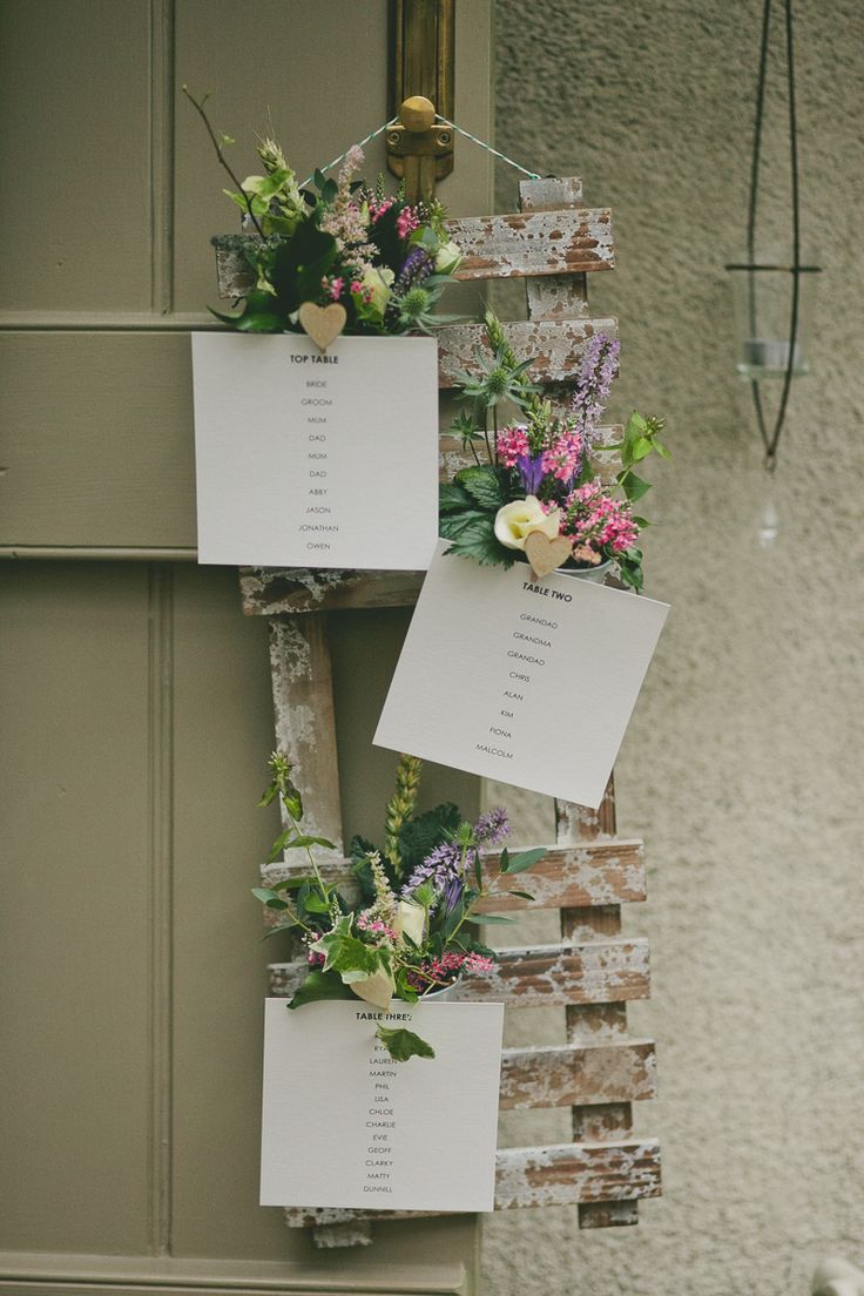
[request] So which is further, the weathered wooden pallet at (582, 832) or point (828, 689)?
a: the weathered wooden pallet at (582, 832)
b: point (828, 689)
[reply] b: point (828, 689)
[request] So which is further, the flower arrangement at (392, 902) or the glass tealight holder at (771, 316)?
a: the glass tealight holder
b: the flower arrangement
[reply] a: the glass tealight holder
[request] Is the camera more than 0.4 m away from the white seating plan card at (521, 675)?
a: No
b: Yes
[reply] b: Yes
